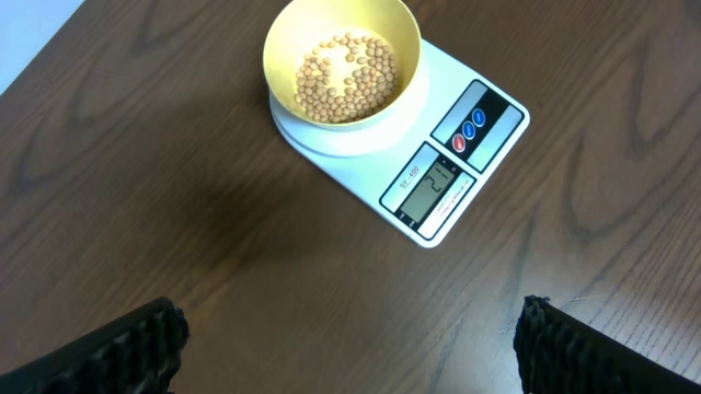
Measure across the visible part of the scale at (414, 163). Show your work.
Real span: about 14.9 cm
Edges: (343, 184), (443, 53)
Span in pixels = sqrt((443 - 343)^2 + (184 - 53)^2) = 165 px
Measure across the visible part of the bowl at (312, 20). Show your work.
Real span: about 11.7 cm
Edges: (264, 65), (417, 65)
Span in pixels = 417 - 264 = 153 px
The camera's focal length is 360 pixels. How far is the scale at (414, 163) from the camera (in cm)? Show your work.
Depth = focal length * real span / span in pixels = 360 * 14.9 / 165 = 32.5 cm
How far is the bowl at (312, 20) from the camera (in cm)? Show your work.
Depth = focal length * real span / span in pixels = 360 * 11.7 / 153 = 27.5 cm
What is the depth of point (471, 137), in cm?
30.5
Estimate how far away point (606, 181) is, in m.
0.302
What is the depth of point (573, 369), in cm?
7.3
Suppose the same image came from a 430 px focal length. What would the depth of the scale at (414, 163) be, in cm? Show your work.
Depth = focal length * real span / span in pixels = 430 * 14.9 / 165 = 38.8 cm
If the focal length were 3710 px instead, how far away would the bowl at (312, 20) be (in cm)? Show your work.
Depth = focal length * real span / span in pixels = 3710 * 11.7 / 153 = 283.7 cm
